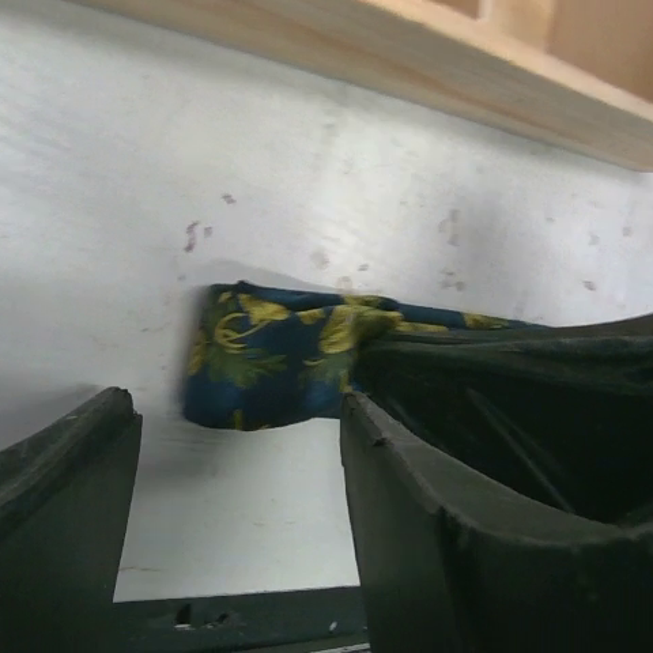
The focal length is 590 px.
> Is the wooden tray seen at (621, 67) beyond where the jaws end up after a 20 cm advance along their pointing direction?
no
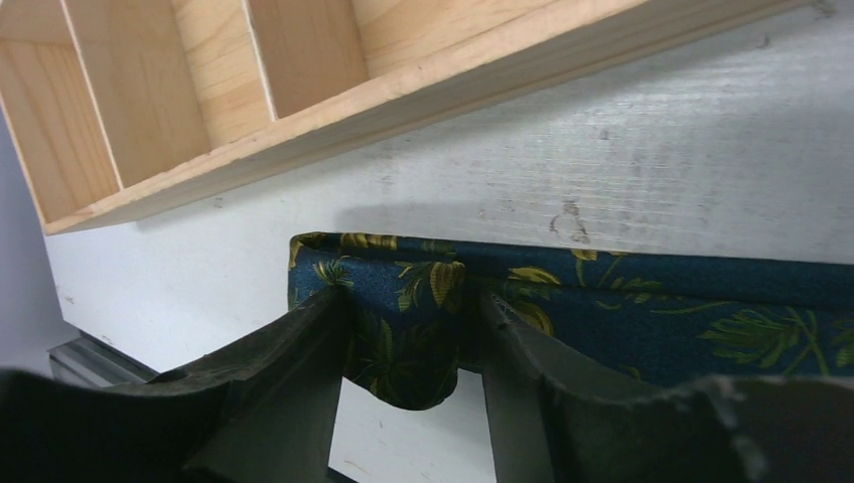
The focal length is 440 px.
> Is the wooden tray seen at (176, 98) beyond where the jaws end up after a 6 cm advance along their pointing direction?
yes
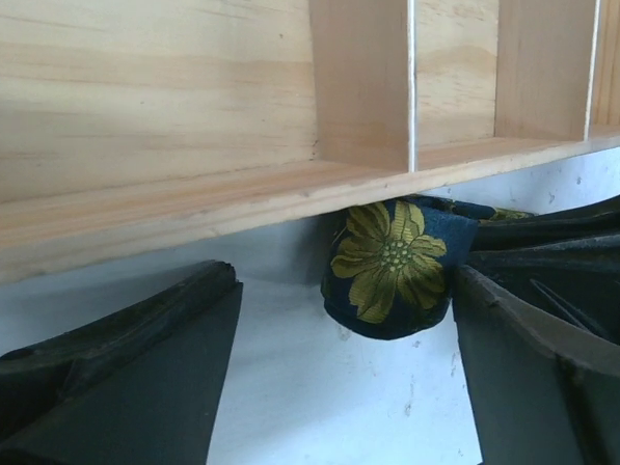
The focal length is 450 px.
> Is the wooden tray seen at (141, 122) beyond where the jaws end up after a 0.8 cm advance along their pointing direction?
yes
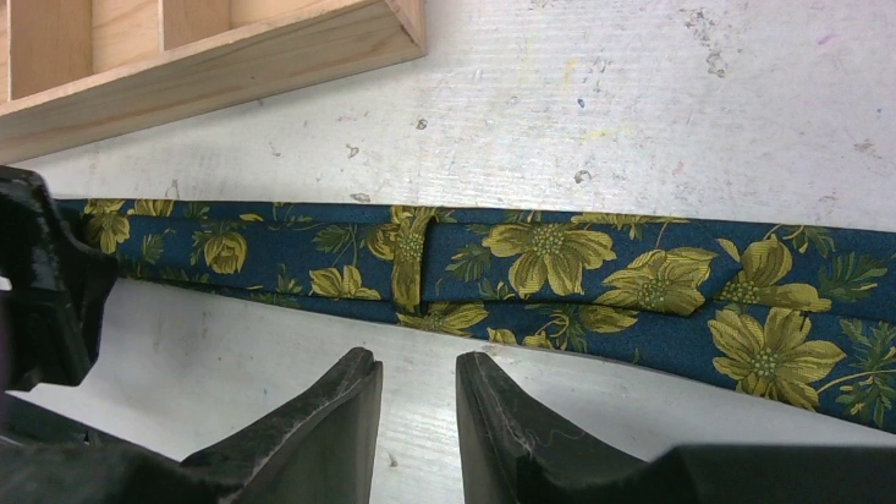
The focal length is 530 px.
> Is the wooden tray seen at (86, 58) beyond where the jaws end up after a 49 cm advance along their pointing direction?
no
